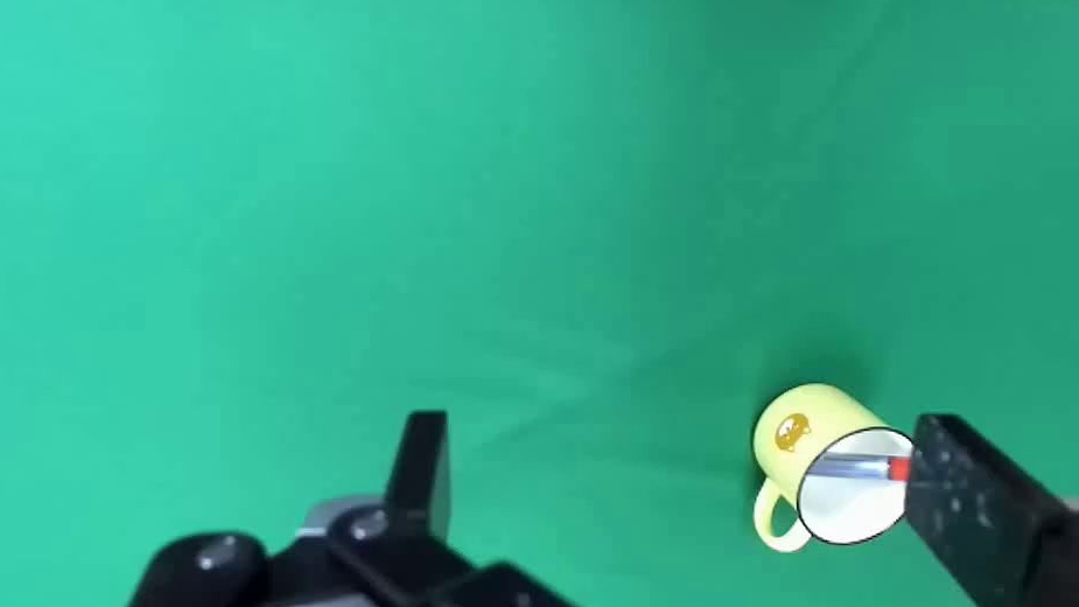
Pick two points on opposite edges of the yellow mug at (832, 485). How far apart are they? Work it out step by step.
Physical size ≈ 11.5 cm
Edge pixels: (832, 386), (832, 543)
Apparent size = 543 - 386 = 157 px
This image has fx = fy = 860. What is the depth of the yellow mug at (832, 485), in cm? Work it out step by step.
Depth = focal length · physical size / apparent size = 860 · 11.5 / 157 = 63.0 cm
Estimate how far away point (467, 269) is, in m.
0.577
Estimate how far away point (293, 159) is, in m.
0.529
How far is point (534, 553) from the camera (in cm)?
68.0
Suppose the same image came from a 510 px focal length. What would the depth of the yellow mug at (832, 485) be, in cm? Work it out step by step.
Depth = focal length · physical size / apparent size = 510 · 11.5 / 157 = 37.4 cm
